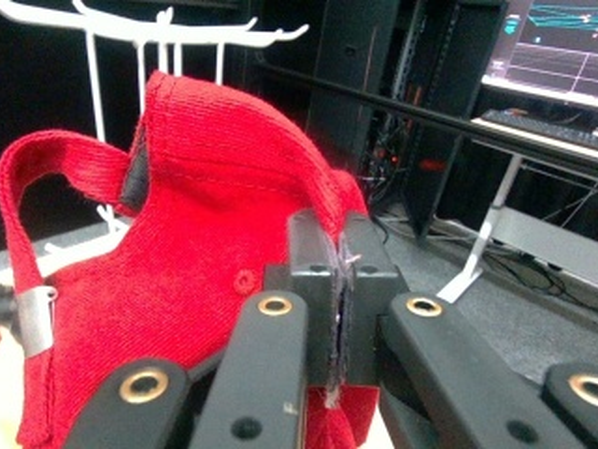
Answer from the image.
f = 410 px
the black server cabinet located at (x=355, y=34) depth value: 1549 millimeters
